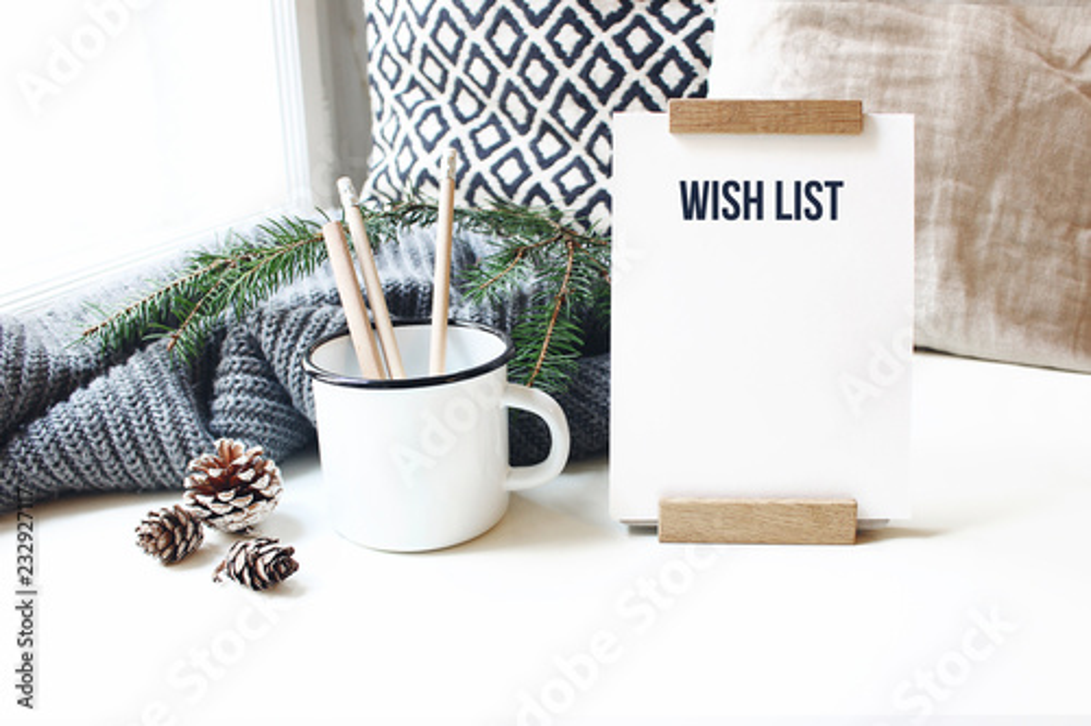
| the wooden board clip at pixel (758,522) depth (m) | 0.68 |
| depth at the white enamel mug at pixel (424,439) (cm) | 66 |
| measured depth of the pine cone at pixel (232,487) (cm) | 70 |
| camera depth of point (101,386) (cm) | 72 |
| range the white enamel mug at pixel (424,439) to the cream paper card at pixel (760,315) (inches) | 6 |
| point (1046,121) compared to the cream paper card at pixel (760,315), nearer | cream paper card at pixel (760,315) |
